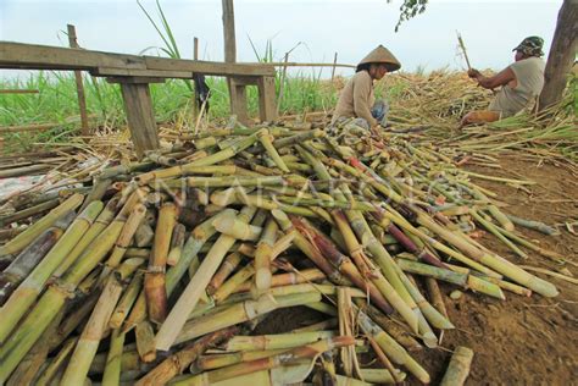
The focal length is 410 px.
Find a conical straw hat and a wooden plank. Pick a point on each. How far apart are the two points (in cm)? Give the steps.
Conical straw hat: at (381, 59), depth ≈ 425.6 cm
Wooden plank: at (207, 66), depth ≈ 280.6 cm
Difference in the image plane ≈ 159.9 cm
Depth difference = 425.6 - 280.6 = 145.0 cm
Distance = √(difference in the image plane² + depth difference²) = √(159.9² + 145.0²) = 215.9 cm
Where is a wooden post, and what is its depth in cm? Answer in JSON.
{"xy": [78, 83], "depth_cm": 355.2}
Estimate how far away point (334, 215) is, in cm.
168.9
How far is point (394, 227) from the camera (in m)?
1.797
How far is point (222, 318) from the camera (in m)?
1.427
